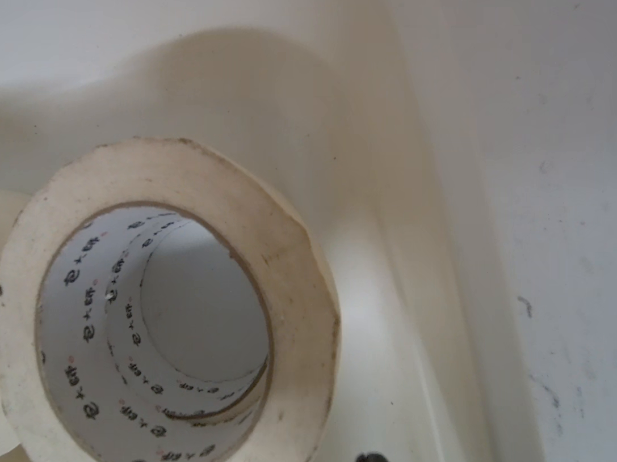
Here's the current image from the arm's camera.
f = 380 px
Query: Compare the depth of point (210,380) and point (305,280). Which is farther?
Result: Point (210,380)
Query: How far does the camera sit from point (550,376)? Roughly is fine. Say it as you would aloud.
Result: One hundred seventy-two millimetres
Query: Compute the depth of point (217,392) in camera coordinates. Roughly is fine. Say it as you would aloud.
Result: One hundred sixty-two millimetres
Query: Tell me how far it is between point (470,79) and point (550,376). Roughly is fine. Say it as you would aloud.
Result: One hundred twenty millimetres
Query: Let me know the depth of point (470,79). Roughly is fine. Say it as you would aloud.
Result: One hundred eighty-one millimetres
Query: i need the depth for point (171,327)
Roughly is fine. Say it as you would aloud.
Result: One hundred seventy-four millimetres
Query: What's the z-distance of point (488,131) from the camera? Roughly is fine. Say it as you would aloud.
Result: One hundred seventy-nine millimetres
